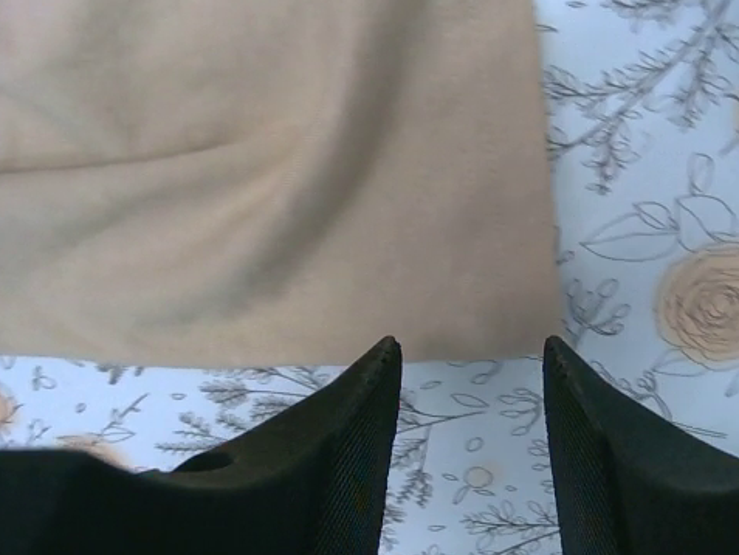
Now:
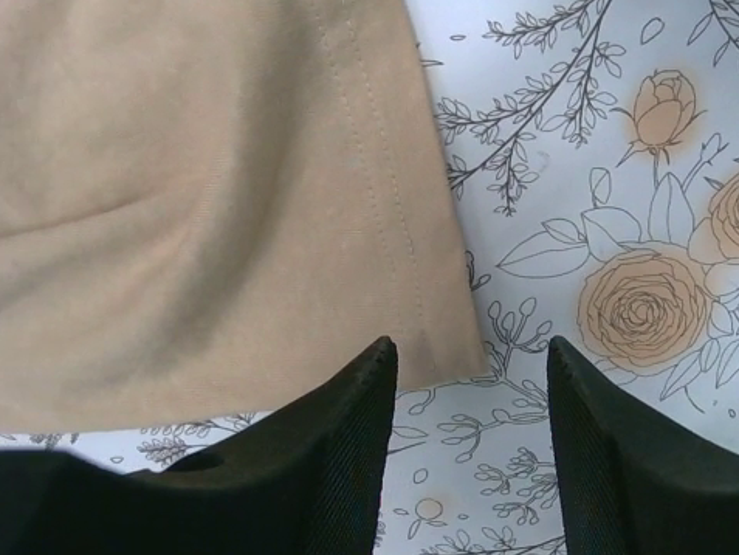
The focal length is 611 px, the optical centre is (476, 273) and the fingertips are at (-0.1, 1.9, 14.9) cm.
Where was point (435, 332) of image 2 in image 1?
[508, 305]
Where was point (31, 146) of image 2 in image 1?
[131, 77]
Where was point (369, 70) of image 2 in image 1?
[482, 30]
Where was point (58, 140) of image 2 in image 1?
[157, 73]
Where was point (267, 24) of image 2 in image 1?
out of view
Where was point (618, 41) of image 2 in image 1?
out of view
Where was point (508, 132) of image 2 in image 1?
[614, 108]
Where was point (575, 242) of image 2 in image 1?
[665, 228]
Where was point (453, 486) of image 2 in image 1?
[505, 457]
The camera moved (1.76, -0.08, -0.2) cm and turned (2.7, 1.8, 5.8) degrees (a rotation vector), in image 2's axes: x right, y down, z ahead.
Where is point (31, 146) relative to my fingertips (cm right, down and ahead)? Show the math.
Match in image 1: (131, 77)
Lens distortion: small
Corrected for the turn = (131, 77) rotated by (-2.7, -1.8, -5.8) degrees = (93, 142)
Disparity in x = 93 - 31 = 62 px
Pixels from centre = 93 - 476 = -383 px
Depth = (focal length * move right - pixels from centre * move ahead) / disparity = (611 * 1.76 - (-383) * (-0.2)) / 62 = (1075.36 - 76.6) / 62 = 998.76 / 62 = 16.1 cm
Right of the camera: about -11.9 cm
Down from the camera: about -3.4 cm
From the fingertips = (right, down, depth) - fingertips = (-11.9, -3.4, 16.1) - (-0.1, 1.9, 14.9) = (-11.8, -5.3, 1.2) cm
Is that point where the fingertips would close? no
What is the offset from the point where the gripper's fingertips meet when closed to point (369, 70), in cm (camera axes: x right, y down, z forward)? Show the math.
Match in image 1: (482, 30)
Lens distortion: small
Corrected for the turn = (482, 30) rotated by (-2.7, -1.8, -5.8) degrees = (440, 64)
Disparity in x = 440 - 369 = 71 px
Pixels from centre = 440 - 476 = -36 px
Depth = (focal length * move right - pixels from centre * move ahead) / disparity = (611 * 1.76 - (-36) * (-0.2)) / 71 = (1075.36 - 7.2) / 71 = 1068.16 / 71 = 15.0 cm
Right of the camera = (x - centre x) * depth / focal length = (369 - 476) * 15.0 / 611 = -2.6 cm
Down from the camera = (y - centre y) * depth / focal length = (70 - 273) * 15.0 / 611 = -5.0 cm
From the fingertips = (right, down, depth) - fingertips = (-2.6, -5.0, 15.0) - (-0.1, 1.9, 14.9) = (-2.5, -6.9, 0.1) cm
Is that point where the fingertips would close? no
